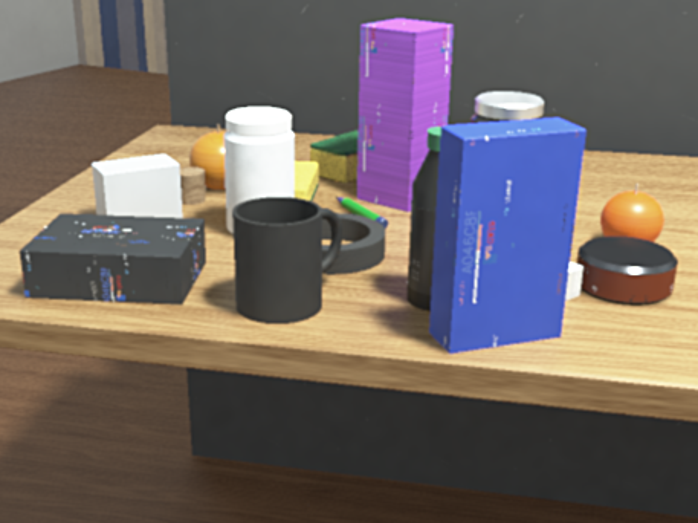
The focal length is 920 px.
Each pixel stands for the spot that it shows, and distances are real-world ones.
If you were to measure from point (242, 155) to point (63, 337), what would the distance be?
249 mm

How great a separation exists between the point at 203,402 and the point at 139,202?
2.456ft

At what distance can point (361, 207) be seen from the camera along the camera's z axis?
989 millimetres

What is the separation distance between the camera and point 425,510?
1.540 metres

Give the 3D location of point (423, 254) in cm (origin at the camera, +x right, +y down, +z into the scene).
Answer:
(6.1, -0.6, 76.0)

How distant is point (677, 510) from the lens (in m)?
1.536

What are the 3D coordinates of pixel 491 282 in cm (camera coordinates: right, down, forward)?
(10.6, 1.5, 69.1)

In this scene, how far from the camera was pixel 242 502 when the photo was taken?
1551 mm

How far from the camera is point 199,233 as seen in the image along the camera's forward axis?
831 millimetres

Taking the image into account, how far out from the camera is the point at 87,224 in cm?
83.1

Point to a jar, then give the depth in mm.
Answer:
(257,156), 883 mm

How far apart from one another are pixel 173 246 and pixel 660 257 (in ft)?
1.373

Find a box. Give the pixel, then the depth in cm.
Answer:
[138,187], 94.5 cm

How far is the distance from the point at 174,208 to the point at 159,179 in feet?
0.120

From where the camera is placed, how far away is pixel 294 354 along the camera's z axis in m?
0.715

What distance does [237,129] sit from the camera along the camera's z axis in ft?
2.891
